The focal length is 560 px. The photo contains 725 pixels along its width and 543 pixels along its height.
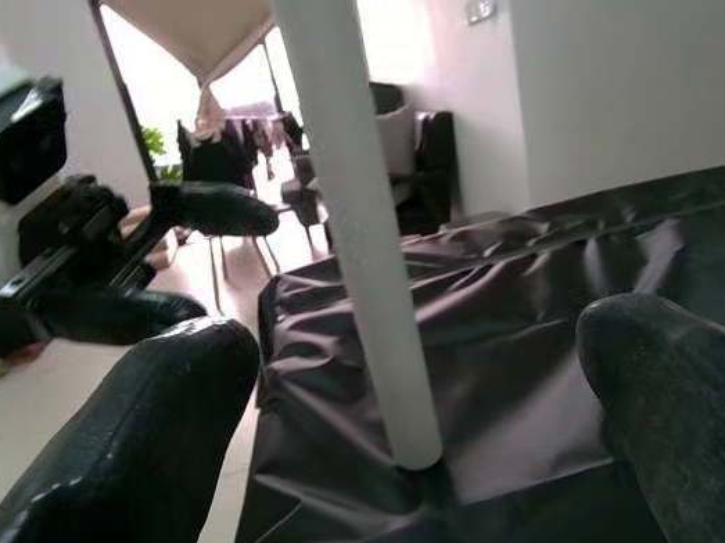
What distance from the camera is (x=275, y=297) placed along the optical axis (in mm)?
598

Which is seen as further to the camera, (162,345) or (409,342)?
(409,342)

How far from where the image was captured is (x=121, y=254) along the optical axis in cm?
27.9

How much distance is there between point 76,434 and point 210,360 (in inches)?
0.91

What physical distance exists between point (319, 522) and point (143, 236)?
0.165 metres

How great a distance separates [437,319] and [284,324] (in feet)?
0.466

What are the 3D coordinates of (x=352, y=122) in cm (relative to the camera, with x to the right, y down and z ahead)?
(-0.4, -6.0, 22.7)

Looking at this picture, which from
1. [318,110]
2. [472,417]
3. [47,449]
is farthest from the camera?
[472,417]

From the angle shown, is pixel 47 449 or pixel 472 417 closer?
pixel 47 449

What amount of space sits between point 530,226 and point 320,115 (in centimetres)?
42.1

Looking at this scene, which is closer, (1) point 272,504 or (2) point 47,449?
(2) point 47,449

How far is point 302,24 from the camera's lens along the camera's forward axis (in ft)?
0.696

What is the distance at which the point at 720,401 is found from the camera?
0.066m

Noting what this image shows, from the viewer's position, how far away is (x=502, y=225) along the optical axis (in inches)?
24.91

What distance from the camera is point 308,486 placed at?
0.295m

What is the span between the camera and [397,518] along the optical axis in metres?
0.258

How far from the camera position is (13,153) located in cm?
22.7

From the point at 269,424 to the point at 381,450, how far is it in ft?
0.286

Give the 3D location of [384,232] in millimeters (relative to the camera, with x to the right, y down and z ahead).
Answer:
(10, -17, 246)

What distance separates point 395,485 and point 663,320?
0.743 ft

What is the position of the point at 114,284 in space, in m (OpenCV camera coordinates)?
(-0.120, 0.006, 0.273)

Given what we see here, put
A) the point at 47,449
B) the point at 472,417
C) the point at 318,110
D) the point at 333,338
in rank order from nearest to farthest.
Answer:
1. the point at 47,449
2. the point at 318,110
3. the point at 472,417
4. the point at 333,338

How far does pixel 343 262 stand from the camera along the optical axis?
256 millimetres
